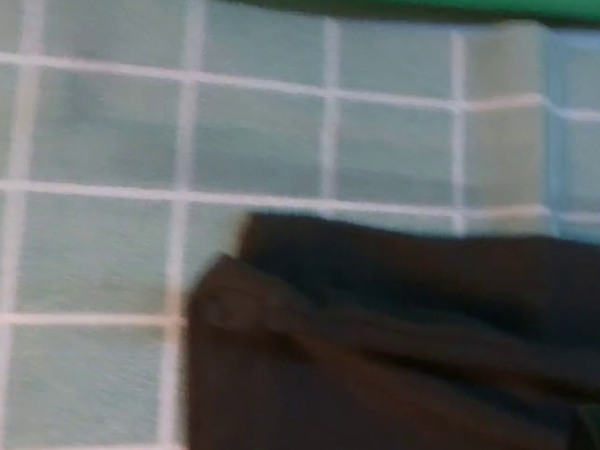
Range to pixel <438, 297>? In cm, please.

roughly 26.3 centimeters

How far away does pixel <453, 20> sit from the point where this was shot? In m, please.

roughly 0.282 meters

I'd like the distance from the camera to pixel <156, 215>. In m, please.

roughly 0.246 meters

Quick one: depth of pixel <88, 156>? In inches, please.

roughly 9.6 inches

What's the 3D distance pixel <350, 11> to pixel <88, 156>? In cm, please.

roughly 9.6 centimeters

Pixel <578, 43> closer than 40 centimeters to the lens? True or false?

true

